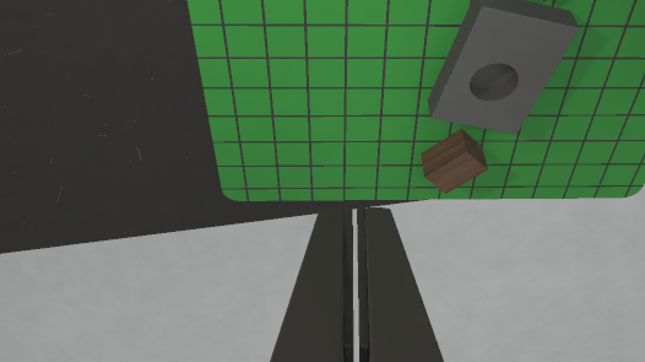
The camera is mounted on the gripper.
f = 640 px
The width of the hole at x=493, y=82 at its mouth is 36 millimetres.
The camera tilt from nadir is 48 degrees.
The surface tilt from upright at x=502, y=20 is 90 degrees.
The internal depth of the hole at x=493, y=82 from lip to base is 16 millimetres.
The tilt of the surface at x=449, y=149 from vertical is 0 degrees.
